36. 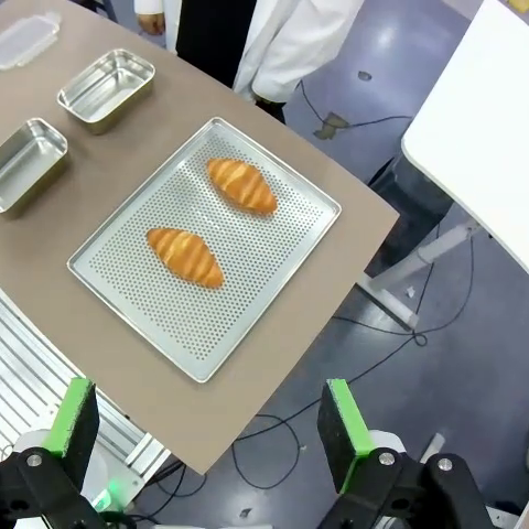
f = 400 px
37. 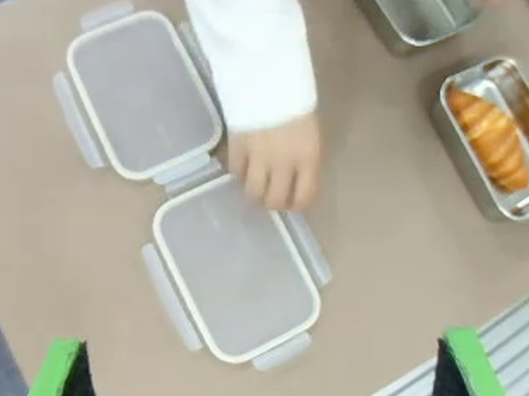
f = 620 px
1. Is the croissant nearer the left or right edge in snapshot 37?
Right.
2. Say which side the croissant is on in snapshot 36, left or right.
Left.
